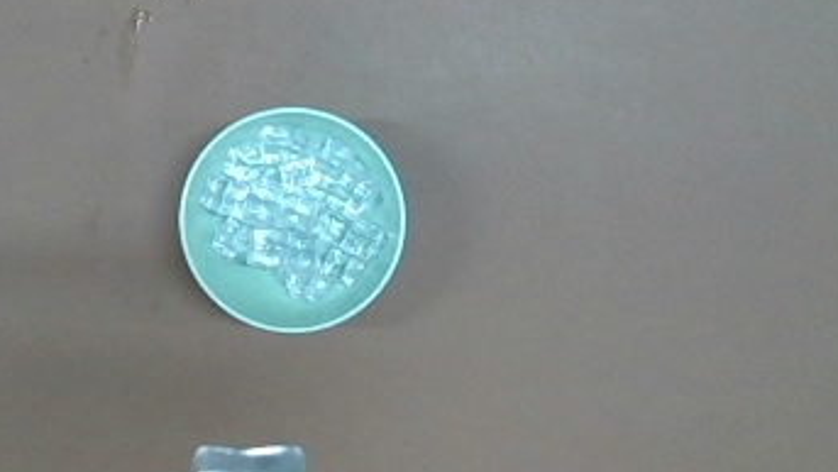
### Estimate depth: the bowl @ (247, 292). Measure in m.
The depth is 0.592m.

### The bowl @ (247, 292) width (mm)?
The bowl @ (247, 292): about 137mm.

